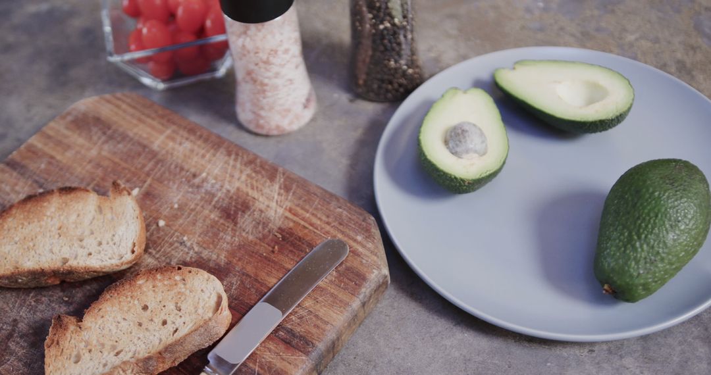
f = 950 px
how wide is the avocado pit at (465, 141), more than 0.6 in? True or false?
true

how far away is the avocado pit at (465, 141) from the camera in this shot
about 0.697 m

